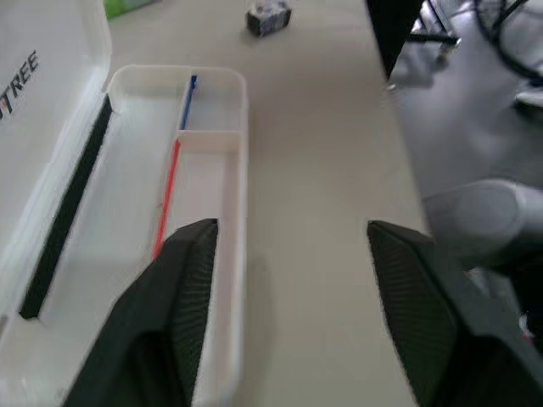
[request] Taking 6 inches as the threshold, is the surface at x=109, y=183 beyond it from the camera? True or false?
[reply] True.
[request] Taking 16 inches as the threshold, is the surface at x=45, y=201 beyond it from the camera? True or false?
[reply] False.
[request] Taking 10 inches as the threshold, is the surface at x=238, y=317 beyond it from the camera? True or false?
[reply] False.
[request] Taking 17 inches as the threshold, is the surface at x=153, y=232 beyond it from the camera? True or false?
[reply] False.
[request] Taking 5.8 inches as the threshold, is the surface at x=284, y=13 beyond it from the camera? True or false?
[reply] True.
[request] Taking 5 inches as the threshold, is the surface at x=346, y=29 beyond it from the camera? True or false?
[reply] True.
